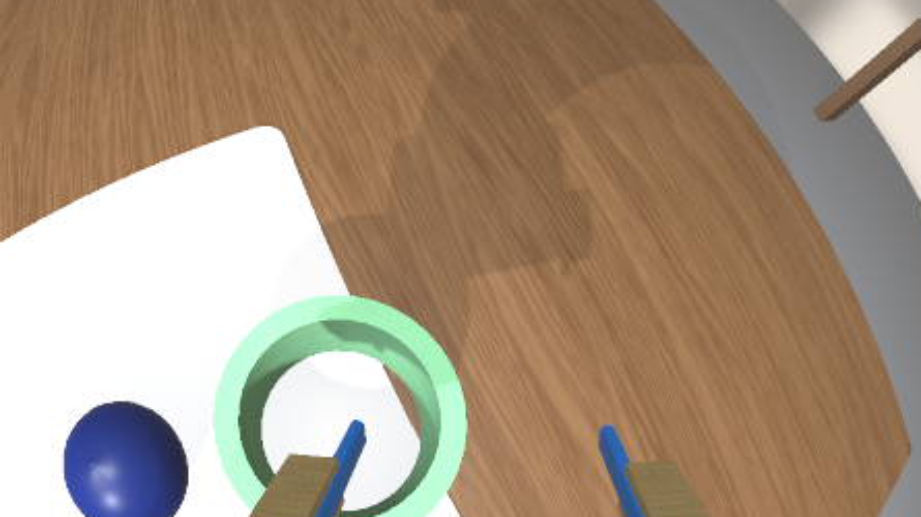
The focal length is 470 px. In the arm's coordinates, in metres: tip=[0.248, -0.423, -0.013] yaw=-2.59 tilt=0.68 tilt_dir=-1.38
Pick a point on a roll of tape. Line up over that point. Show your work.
Roll of tape: pixel (357, 336)
Going straight down, the gripper lands at: (442, 447)
Gap right in the image ≈ -0.045 m
Gap up in the image ≈ 0.043 m
Image right, in the arm's axes = (cos(yaw), sin(yaw)) = (cos(-2.59), sin(-2.59)) = (-0.852, -0.524)
Image up, in the arm's axes = (-sin(yaw), cos(yaw)) = (0.524, -0.852)
Move = gap right * image right + gap up * image up = -0.045 * (-0.852, -0.524) + 0.043 * (0.524, -0.852) = (0.061, -0.013) m
New position = tip + move = (0.248, -0.423) + (0.061, -0.013) = (0.309, -0.436) m
Length of the move = sqrt(0.061^2 + (-0.013)^2) = 0.062 m
Lined up before the move (within 0.02 m)? 0.062 >= 0.02, so no
